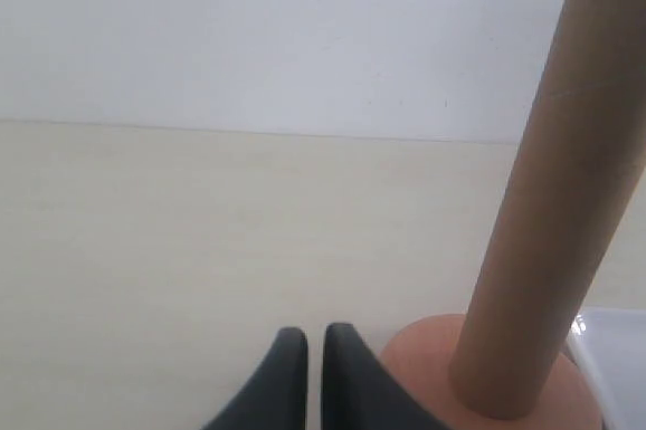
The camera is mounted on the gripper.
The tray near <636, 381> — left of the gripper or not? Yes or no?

No

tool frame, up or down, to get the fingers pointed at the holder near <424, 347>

In the gripper's own frame, the vertical direction toward the holder near <424, 347> is down.

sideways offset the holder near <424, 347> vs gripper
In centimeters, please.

I need to move sideways to line up with the holder near <424, 347>, and the move is 6.6 centimeters to the right.

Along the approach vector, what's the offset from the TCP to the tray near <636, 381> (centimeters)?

In the gripper's forward direction, the gap from the tips to the tray near <636, 381> measures 20.0 centimeters.

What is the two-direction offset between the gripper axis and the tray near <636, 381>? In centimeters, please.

The alignment correction needed for the tray near <636, 381> in gripper coordinates is 20.3 centimeters to the right and 13.5 centimeters down.

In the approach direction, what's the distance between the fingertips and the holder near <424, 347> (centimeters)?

The approach-axis offset between the TCP and the holder near <424, 347> is 19.7 centimeters.

